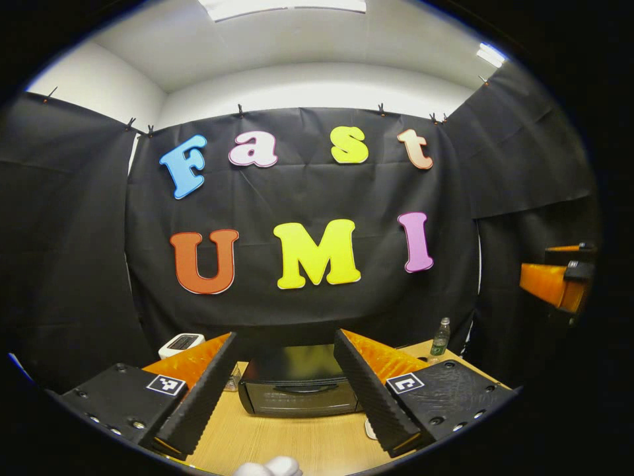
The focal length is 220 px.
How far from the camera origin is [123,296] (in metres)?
0.55

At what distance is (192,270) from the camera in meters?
0.71

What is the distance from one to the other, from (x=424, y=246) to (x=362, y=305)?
389 mm

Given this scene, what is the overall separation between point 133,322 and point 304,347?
2.410 feet

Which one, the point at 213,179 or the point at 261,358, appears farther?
the point at 213,179

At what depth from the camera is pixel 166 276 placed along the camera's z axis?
0.68 metres

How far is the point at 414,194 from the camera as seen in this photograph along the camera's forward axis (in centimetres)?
87.2

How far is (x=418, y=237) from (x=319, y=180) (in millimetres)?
494

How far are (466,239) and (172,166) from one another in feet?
4.68

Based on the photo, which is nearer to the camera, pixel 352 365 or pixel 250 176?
pixel 352 365

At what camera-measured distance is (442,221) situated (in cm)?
86.3

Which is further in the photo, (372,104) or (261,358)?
(372,104)

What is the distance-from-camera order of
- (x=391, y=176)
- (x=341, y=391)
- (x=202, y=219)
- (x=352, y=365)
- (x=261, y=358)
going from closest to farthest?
(x=352, y=365) < (x=341, y=391) < (x=261, y=358) < (x=202, y=219) < (x=391, y=176)

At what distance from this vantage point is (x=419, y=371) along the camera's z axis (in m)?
0.07

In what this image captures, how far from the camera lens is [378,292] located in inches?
30.55

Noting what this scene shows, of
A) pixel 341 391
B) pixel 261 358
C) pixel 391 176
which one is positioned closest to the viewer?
pixel 341 391

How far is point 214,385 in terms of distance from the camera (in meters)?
0.07

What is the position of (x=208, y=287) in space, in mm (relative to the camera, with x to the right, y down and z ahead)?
(-409, 214, 705)

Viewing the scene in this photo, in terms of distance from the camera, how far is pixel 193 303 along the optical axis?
0.68m

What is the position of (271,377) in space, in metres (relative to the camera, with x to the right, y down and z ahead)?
(-0.086, 0.344, 0.354)

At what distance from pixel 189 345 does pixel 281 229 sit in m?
0.58

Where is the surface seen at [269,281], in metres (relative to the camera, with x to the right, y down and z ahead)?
(-0.170, 0.180, 0.740)

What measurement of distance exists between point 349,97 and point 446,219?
3.028 feet
